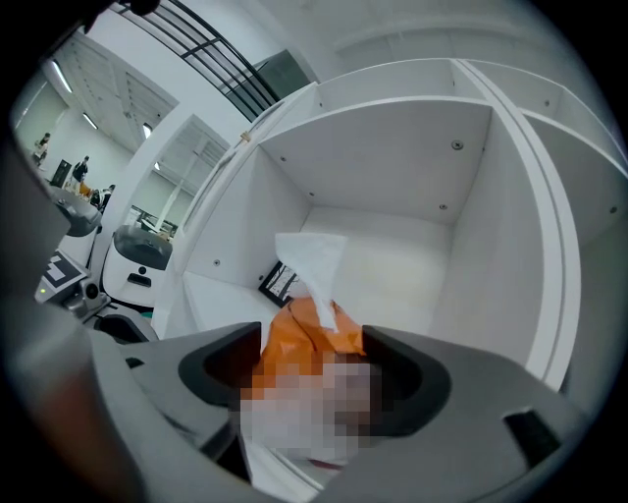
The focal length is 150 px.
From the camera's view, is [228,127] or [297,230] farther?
[228,127]

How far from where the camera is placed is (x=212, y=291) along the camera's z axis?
8.97 inches

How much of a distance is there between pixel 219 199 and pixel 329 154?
0.221 m

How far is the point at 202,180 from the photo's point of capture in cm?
292.7

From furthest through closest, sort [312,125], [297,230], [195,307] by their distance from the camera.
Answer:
1. [297,230]
2. [312,125]
3. [195,307]

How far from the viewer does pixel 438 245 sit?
242mm

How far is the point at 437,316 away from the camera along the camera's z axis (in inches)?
8.01

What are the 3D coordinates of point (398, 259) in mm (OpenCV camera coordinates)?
(167, 18, 274)

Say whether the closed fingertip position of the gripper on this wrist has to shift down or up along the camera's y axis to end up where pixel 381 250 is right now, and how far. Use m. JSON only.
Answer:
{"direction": "up", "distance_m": 0.054}

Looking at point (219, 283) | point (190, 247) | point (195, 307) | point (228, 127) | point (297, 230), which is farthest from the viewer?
point (228, 127)

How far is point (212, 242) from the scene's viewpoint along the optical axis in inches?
10.05

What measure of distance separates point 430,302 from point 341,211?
0.290 metres

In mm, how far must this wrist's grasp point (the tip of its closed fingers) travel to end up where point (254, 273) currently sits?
281

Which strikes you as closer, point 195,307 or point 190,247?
point 195,307

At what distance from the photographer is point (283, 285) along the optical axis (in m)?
0.353

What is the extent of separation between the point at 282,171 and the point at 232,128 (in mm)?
1676

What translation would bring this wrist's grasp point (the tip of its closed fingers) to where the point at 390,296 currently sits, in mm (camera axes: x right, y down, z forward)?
(150, 34, 154)

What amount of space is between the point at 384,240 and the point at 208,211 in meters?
0.356

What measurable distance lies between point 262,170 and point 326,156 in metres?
0.145

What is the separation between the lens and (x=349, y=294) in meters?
0.302

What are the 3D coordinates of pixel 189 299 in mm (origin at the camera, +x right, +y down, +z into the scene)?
(-181, 70, 172)

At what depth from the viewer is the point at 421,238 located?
263mm

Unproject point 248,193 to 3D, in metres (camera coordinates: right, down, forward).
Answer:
(-0.140, -0.122, 0.287)

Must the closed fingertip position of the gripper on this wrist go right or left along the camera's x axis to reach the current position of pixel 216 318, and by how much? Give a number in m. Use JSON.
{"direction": "left", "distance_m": 0.126}

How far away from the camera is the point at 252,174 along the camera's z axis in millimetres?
281

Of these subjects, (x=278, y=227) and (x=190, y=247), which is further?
(x=278, y=227)

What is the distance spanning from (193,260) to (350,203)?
363 millimetres
